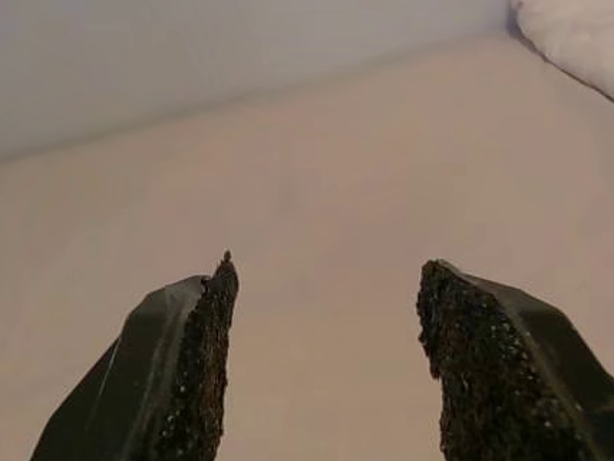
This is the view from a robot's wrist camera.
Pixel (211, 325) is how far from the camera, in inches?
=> The depth is 3.5 in.
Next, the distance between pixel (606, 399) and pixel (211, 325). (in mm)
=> Roughly 52 mm in a straight line.
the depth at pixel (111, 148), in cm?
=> Maybe 83.7 cm.
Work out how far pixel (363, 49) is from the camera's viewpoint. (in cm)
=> 88.7 cm or so.
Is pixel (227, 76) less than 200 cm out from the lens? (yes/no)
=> Yes
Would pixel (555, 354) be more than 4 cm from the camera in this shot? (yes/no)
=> Yes
